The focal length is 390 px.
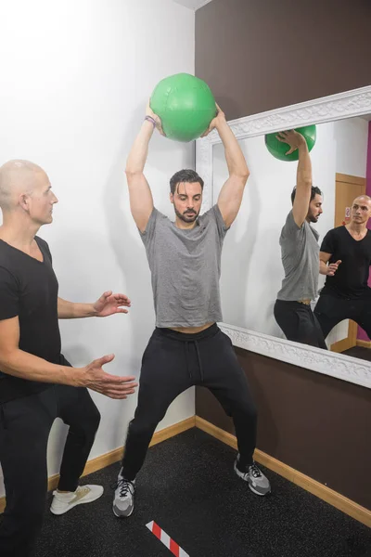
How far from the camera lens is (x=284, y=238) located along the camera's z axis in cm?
213

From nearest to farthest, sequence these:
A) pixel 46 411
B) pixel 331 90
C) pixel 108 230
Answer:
pixel 46 411 < pixel 331 90 < pixel 108 230

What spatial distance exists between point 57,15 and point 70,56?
0.61 feet

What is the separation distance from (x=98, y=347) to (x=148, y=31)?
1.87 m

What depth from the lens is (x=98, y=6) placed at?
2.09 meters

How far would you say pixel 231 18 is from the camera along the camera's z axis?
229 cm

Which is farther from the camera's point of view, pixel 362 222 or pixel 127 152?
pixel 127 152

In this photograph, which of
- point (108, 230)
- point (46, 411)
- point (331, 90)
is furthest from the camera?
point (108, 230)

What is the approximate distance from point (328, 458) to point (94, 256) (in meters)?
1.66

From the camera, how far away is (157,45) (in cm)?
236

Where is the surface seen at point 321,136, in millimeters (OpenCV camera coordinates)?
(665, -696, 1929)

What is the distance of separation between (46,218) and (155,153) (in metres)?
1.08

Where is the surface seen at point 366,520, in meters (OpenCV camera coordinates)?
(0.87, 1.16, 1.90)

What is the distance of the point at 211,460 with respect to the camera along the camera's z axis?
94.7 inches

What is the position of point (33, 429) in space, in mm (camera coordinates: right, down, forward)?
(-563, 560, 1465)

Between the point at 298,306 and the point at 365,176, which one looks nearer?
the point at 365,176

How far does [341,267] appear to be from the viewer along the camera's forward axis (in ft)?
6.34

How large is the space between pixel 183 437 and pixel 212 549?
93 cm

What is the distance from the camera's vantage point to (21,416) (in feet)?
4.77

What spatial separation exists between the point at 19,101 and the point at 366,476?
246 cm

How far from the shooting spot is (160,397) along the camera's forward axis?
6.15 feet

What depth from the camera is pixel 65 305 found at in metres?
1.84
